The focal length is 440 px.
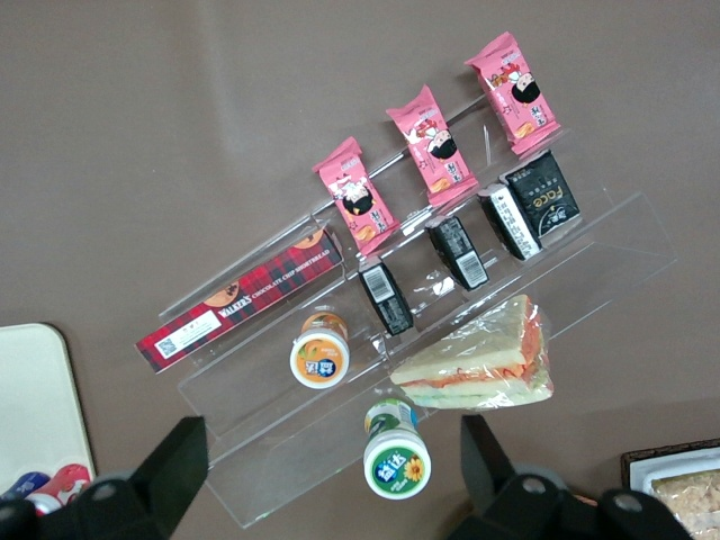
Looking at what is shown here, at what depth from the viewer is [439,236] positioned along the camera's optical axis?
41.2cm

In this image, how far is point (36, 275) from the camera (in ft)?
1.824

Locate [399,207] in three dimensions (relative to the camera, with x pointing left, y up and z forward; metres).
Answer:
(-0.044, 0.079, 0.546)

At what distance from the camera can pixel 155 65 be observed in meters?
0.521

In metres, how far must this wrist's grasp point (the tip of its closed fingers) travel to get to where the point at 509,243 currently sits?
0.318

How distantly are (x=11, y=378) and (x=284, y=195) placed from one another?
1.445 ft

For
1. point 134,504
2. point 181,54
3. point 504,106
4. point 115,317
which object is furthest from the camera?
point 115,317

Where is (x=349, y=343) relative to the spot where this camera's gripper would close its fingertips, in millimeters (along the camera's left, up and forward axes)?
(10, -40, 399)

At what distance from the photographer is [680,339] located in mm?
581

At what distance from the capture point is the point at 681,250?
56.4 cm

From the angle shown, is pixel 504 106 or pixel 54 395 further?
pixel 54 395

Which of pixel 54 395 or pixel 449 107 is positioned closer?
pixel 449 107

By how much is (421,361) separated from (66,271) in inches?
18.66

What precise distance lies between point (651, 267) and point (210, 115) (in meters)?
0.599

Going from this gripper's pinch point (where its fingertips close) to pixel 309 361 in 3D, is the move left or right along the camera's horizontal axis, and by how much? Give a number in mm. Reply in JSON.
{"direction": "left", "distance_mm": 41}

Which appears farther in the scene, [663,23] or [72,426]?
[72,426]

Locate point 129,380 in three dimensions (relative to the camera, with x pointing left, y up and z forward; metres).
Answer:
(0.316, -0.148, 0.579)

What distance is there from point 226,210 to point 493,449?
496 mm

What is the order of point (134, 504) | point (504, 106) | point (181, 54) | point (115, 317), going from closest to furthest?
point (134, 504), point (504, 106), point (181, 54), point (115, 317)

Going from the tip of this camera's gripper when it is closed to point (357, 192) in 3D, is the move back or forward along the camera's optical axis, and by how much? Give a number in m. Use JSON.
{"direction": "forward", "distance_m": 0.324}

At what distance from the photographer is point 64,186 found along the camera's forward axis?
1.772ft

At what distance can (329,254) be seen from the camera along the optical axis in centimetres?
44.4

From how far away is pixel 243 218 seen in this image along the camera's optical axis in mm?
549

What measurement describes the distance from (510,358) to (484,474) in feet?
0.741

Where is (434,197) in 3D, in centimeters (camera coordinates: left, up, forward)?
(-8.0, 8.3, 49.4)

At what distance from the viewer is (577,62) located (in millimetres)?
526

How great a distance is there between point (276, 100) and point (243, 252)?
0.193 meters
